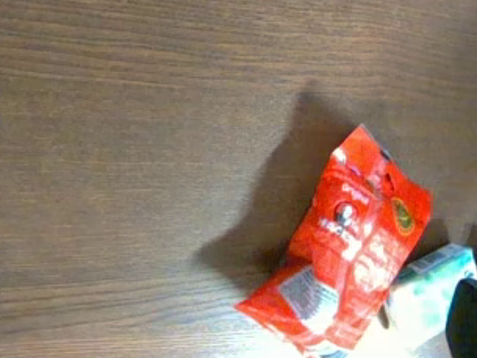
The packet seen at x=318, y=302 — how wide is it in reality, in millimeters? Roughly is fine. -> 76 millimetres
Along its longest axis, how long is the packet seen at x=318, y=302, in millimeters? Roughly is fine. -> 144 millimetres
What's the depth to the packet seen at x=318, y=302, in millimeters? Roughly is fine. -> 339 millimetres
